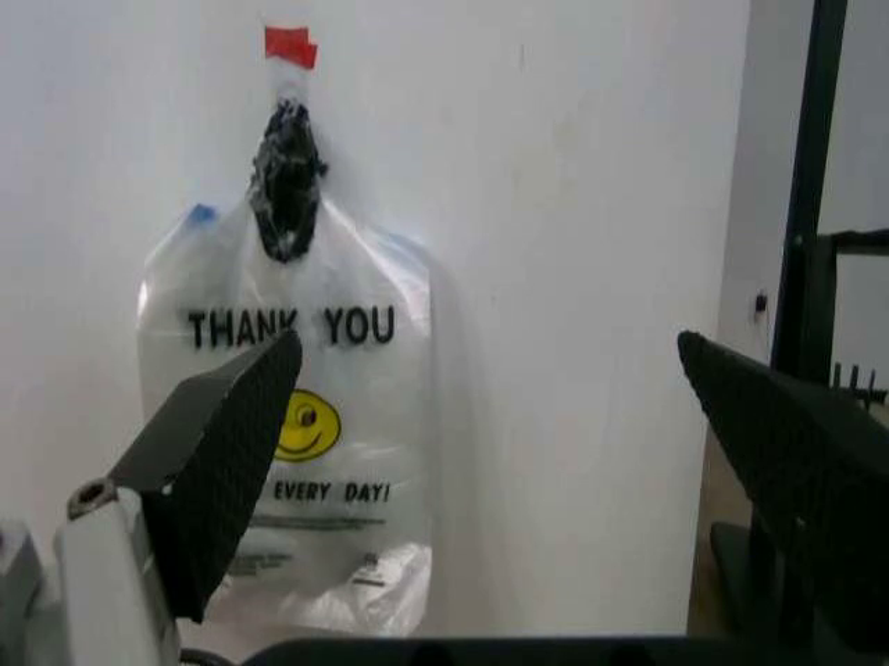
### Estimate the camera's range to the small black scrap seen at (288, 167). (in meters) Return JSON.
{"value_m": 0.485}

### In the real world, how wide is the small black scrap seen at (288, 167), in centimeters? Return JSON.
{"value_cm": 7.5}

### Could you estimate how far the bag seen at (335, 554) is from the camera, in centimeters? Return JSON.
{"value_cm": 50.4}

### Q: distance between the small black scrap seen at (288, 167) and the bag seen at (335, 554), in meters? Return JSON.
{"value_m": 0.324}

